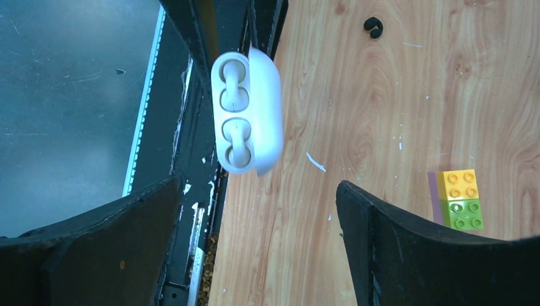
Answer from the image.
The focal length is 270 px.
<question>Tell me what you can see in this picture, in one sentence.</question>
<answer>A rounded white object with oval openings is in front of black parts, above a wood-grain surface with yellow and green studded bricks and a small black curled item, beside a blue-grey surface on the left.</answer>
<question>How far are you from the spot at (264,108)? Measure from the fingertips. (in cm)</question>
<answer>4.3cm</answer>
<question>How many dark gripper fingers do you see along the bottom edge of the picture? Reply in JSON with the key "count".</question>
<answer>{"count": 2}</answer>
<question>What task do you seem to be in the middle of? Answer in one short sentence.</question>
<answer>I seem to be handling or approaching a rounded white object above a wooden surface.</answer>
